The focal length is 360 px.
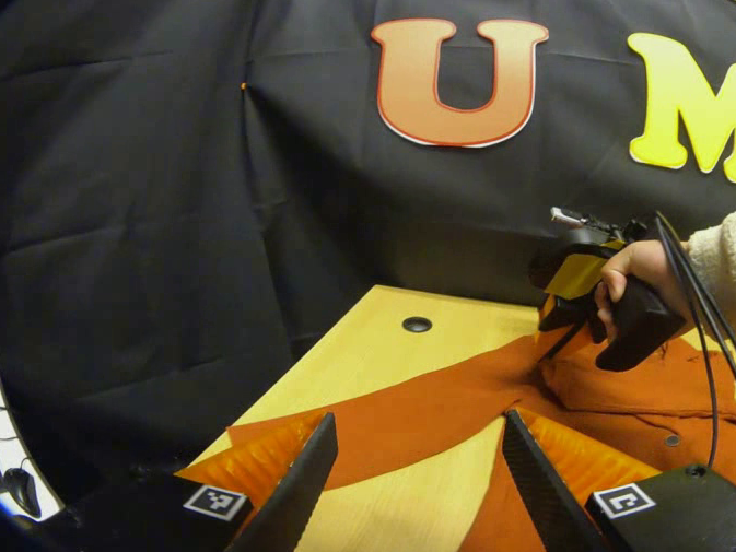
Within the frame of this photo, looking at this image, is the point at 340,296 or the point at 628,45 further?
the point at 340,296

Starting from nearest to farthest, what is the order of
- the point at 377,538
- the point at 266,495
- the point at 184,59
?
1. the point at 266,495
2. the point at 377,538
3. the point at 184,59

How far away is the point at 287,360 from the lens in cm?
84.6

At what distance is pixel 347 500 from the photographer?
0.287m

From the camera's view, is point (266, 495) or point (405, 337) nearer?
point (266, 495)

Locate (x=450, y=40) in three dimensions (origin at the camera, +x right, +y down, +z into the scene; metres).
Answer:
(0.124, -0.476, 0.477)

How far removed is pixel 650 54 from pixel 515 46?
0.810 ft

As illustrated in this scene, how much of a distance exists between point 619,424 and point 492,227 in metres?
0.419

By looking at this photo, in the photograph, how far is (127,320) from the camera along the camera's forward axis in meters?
0.602

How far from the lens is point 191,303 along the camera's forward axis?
0.679 metres

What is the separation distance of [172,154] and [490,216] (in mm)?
611

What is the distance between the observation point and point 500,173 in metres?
0.533

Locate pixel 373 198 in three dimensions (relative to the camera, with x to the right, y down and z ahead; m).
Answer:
(0.008, -0.166, 0.646)

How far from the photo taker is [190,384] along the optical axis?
71.8 cm

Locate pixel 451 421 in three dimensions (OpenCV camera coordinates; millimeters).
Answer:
(97, 206, 391)

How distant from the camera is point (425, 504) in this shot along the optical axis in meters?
0.275

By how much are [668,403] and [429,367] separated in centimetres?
37.1

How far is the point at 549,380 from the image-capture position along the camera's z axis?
0.427 metres

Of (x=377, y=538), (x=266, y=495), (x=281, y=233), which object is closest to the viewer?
(x=266, y=495)

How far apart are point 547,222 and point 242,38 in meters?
0.733

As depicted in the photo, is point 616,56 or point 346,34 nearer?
point 616,56

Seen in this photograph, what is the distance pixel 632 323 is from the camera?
186 mm

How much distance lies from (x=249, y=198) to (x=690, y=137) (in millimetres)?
847
